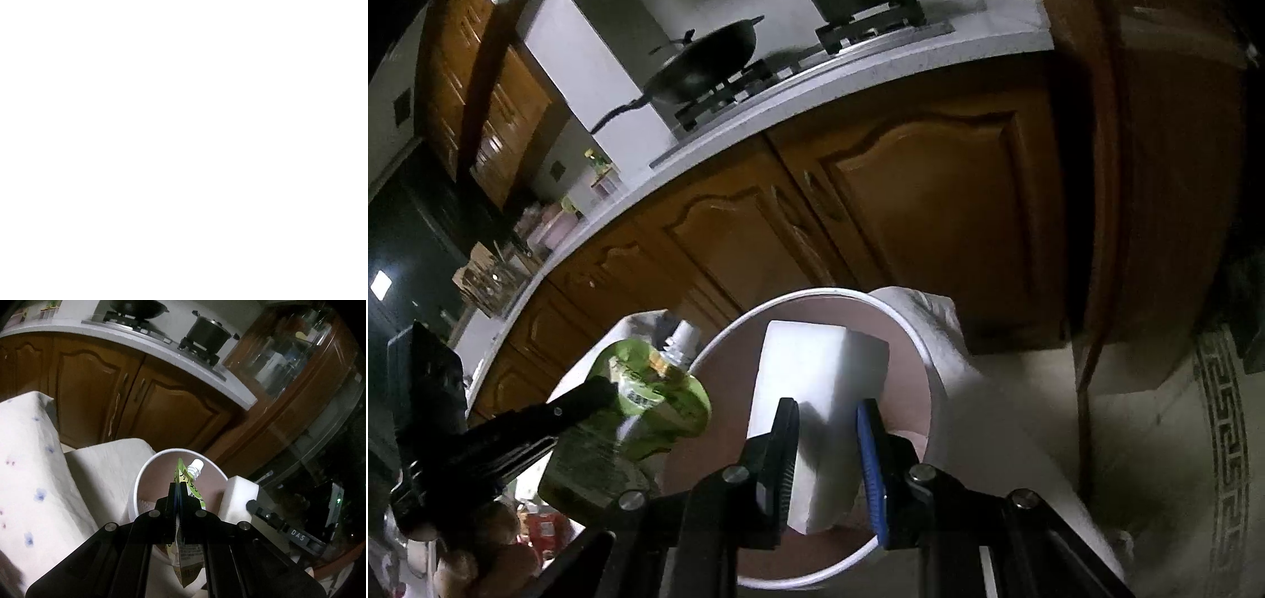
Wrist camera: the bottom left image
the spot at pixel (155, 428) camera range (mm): 670
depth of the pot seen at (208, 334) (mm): 520
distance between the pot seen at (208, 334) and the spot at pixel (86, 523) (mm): 826
